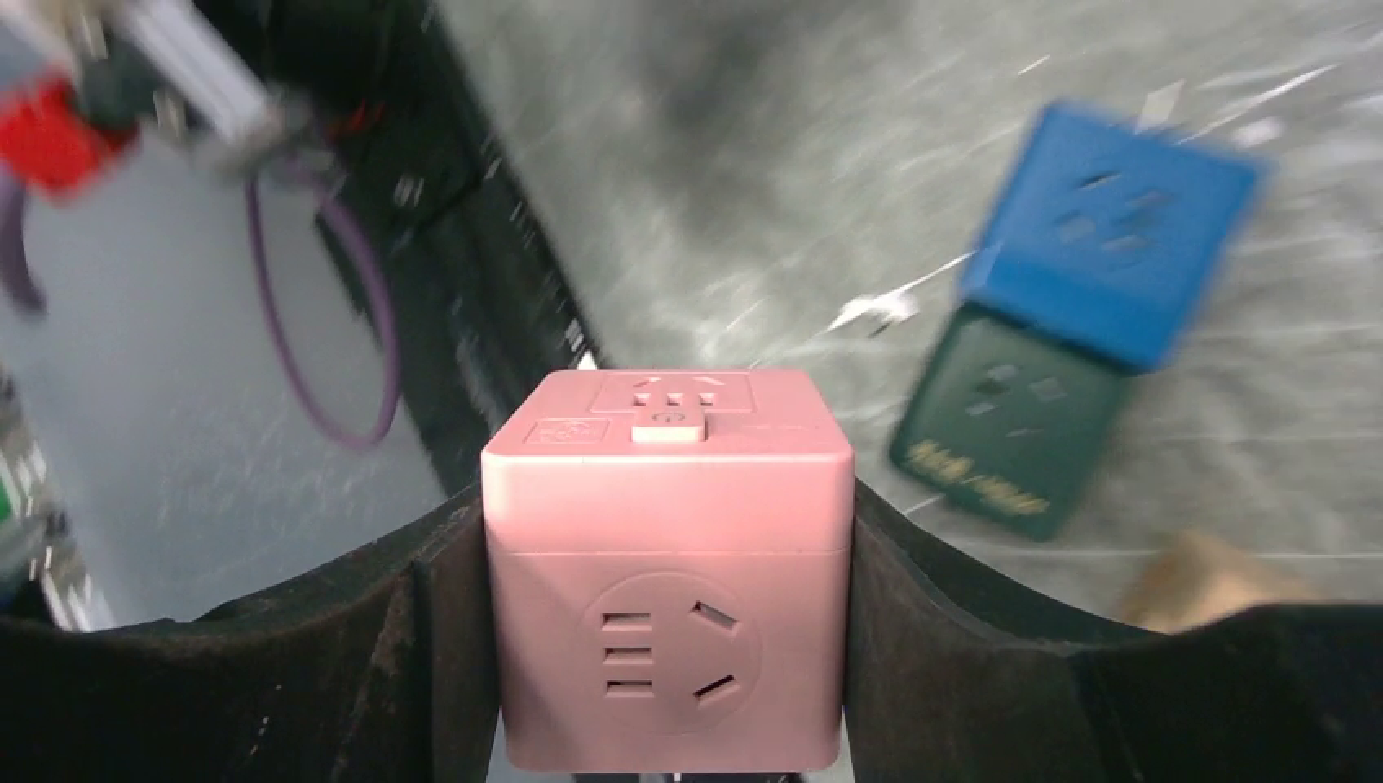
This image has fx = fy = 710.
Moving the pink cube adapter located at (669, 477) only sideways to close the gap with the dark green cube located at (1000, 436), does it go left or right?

right

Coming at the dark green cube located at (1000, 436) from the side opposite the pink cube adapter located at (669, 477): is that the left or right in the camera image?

right

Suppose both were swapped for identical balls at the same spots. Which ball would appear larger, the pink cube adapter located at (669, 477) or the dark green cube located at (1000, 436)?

the pink cube adapter

